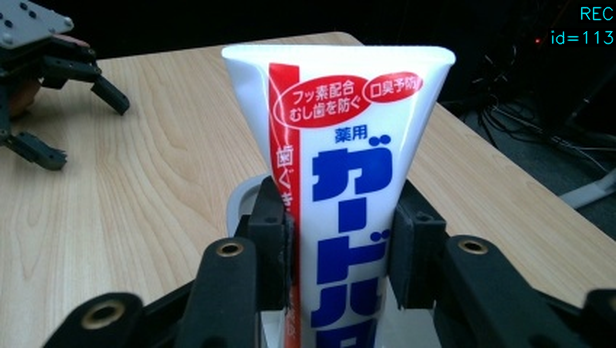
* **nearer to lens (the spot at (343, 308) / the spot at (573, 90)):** The spot at (343, 308)
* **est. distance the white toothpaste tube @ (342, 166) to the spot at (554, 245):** 32.6 cm
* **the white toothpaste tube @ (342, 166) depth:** 7.6 cm
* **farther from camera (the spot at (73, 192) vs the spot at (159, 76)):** The spot at (159, 76)
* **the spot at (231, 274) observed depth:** 6.1 cm
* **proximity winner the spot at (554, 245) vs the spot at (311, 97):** The spot at (311, 97)
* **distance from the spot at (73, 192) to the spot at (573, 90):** 201.1 cm
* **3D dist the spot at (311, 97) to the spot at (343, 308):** 5.8 cm
